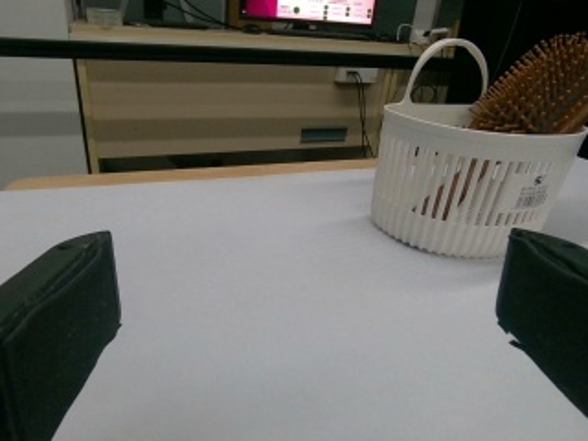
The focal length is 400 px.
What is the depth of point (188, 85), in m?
1.362
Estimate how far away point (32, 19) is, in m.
1.100
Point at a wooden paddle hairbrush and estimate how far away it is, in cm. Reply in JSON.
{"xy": [555, 87], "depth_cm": 32.4}
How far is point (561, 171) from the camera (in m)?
0.295
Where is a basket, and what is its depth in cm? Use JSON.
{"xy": [469, 182], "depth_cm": 28.4}
